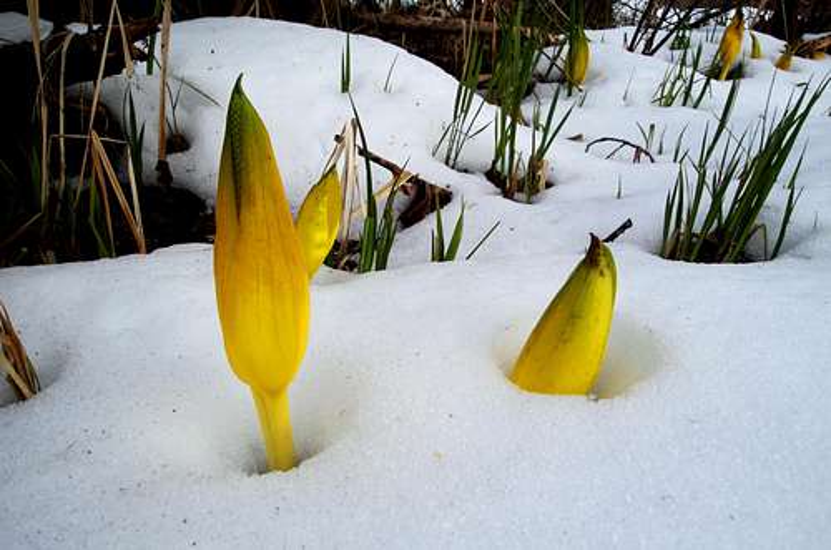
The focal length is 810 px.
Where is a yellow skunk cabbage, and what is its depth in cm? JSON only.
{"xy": [258, 276], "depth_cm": 42.6}
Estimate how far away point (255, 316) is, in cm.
43.4
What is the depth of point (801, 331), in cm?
53.5
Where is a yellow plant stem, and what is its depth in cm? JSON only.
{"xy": [275, 427], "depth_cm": 47.9}
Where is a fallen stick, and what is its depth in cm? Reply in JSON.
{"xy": [411, 188], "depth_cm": 85.1}
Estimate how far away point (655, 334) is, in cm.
54.5
